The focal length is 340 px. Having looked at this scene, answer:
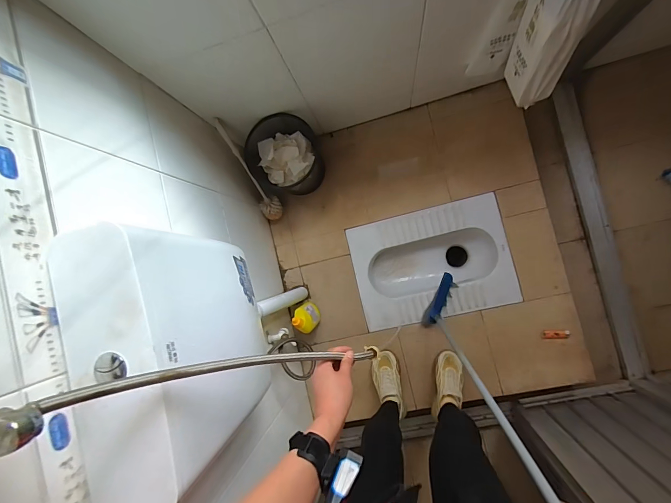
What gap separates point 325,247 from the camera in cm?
123.1

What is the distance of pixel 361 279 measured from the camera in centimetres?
120.5

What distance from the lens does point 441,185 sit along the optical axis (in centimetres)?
118.1

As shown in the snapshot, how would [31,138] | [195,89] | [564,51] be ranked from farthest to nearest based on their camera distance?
[195,89], [564,51], [31,138]

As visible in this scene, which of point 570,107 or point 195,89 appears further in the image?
point 570,107

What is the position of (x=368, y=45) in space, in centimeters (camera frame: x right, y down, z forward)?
(10.7, -66.4, 109.5)

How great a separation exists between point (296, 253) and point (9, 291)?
895 mm

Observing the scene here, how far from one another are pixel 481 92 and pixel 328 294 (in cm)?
85.4

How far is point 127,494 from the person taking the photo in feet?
1.32

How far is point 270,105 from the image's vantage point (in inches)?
39.54

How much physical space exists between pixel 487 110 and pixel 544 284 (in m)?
0.60

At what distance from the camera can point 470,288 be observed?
1156mm

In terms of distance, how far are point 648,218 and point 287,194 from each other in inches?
49.15

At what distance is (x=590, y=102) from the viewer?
3.802ft

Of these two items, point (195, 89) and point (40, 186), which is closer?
point (40, 186)

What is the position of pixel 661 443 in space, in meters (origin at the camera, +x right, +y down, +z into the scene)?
(0.883, 0.519, 0.919)

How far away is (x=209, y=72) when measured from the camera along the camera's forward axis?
870 millimetres

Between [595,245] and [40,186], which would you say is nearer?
[40,186]

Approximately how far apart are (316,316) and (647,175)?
47.60 inches

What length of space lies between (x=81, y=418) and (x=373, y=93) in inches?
45.19

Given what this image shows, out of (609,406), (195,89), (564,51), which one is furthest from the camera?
(609,406)

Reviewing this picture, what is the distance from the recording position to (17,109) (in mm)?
435

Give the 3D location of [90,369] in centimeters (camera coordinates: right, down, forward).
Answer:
(-29.5, 14.1, 40.8)
